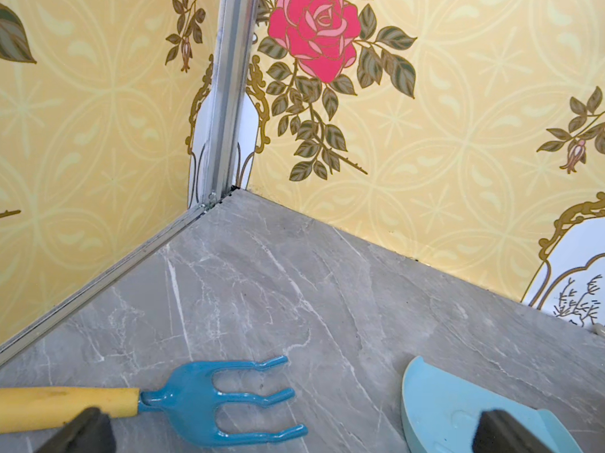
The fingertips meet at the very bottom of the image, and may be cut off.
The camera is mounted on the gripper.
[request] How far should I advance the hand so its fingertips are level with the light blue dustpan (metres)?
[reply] 0.165 meters from the fingertips.
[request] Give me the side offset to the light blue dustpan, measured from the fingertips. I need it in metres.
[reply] Approximately 0.136 meters right.
